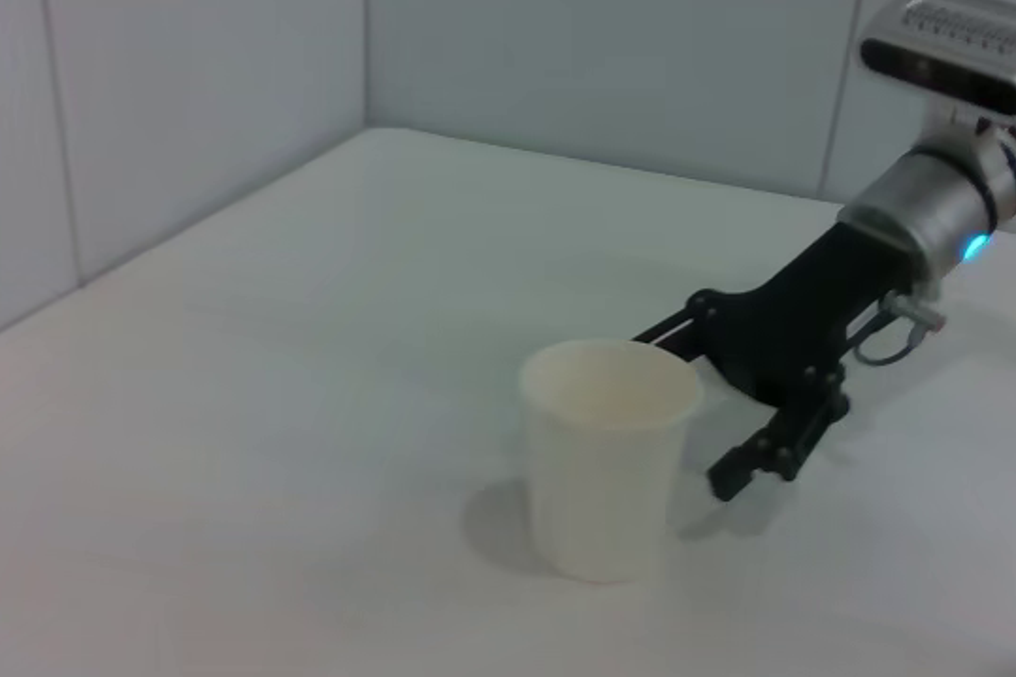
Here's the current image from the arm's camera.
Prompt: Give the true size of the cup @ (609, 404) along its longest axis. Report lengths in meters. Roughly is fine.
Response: 0.10

